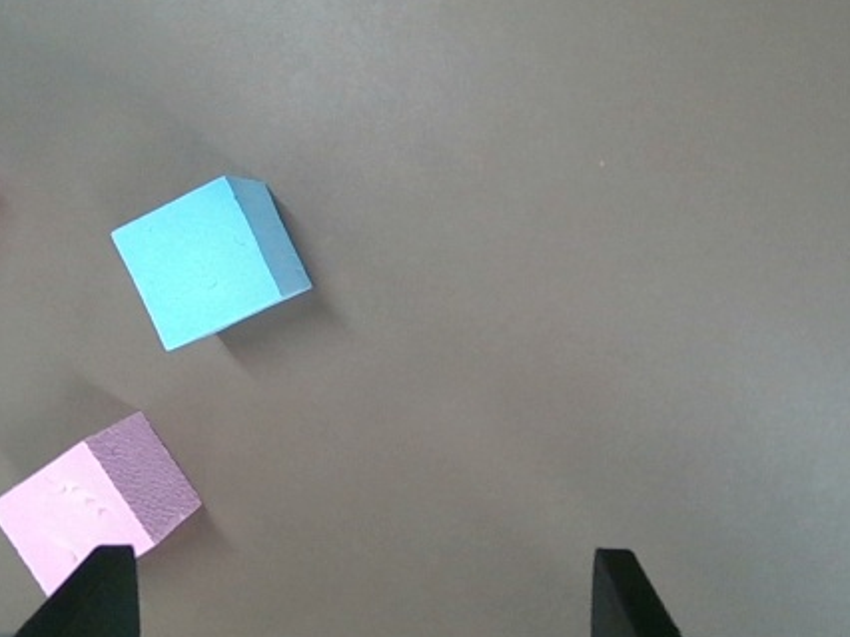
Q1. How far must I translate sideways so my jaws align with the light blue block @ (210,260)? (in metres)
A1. 0.079 m to the left.

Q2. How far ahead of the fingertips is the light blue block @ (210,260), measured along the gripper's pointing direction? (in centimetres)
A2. About 18.2 cm.

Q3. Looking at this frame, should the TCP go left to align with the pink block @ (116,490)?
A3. Yes.

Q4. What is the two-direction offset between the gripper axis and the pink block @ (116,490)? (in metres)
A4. 0.128 m to the left, 0.043 m down.

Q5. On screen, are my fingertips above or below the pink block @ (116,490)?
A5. Below.

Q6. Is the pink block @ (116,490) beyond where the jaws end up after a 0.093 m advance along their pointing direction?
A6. Yes.

